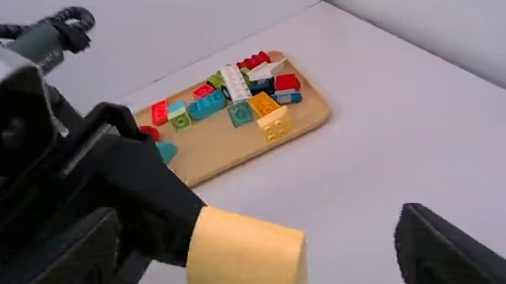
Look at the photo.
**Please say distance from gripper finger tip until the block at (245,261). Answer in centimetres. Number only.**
1.3

